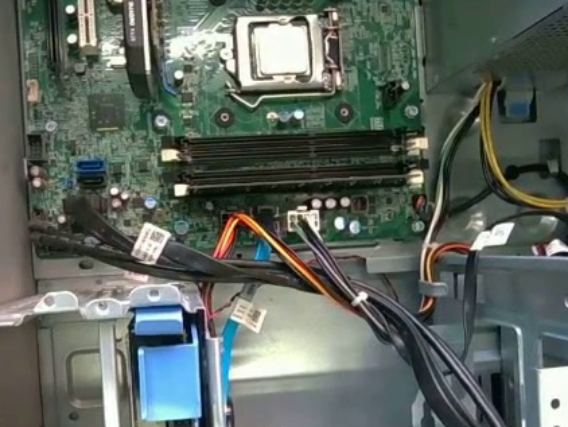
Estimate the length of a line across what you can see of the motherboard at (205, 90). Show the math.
Real size ≈ 24.4 cm
Opposite edges: (26, 90), (419, 90)
Size in pixels = 419 - 26 = 393 px
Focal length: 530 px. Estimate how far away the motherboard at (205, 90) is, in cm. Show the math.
Distance = focal length * real size / size in pixels = 530 * 24.4 / 393 = 32.9 cm
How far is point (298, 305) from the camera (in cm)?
35.1
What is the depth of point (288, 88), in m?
0.33
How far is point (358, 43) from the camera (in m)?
0.33
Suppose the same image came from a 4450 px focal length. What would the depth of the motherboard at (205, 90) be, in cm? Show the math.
Distance = focal length * real size / size in pixels = 4450 * 24.4 / 393 = 276.3 cm
